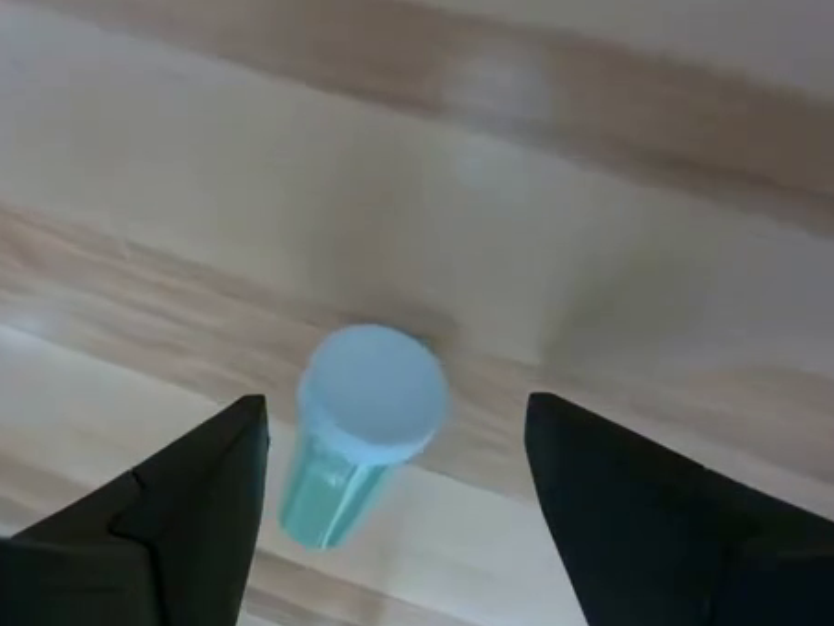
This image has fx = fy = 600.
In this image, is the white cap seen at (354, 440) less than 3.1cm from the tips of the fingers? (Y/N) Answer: Y
